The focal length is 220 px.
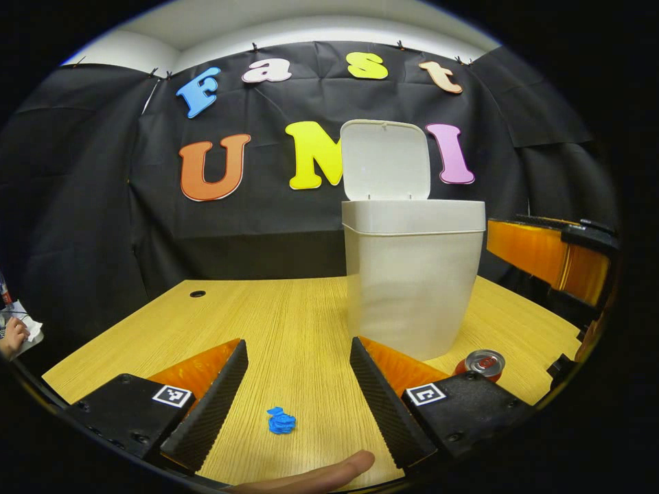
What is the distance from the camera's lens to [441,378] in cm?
8.3

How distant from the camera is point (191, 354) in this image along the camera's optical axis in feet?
0.947

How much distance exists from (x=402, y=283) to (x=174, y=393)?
0.242 meters

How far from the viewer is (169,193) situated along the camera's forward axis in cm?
63.5

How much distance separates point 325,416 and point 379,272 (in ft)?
0.717

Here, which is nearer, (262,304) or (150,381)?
(150,381)

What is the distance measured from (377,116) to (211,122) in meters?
0.644

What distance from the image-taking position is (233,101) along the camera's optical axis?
622 millimetres

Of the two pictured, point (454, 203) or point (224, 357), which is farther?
point (454, 203)

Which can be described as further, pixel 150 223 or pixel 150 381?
pixel 150 223

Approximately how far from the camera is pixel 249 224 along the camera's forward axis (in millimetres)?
684

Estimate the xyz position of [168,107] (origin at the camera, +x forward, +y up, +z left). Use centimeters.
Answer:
(56.6, 71.9, 66.8)

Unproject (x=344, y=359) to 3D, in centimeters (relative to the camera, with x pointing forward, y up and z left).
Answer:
(31.5, -20.8, -3.0)

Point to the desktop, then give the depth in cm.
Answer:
(292, 323), 42.9 cm

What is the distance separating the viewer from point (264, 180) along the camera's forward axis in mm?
683

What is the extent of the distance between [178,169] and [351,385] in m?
0.901

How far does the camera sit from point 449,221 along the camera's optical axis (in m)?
0.224

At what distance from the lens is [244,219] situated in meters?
0.682
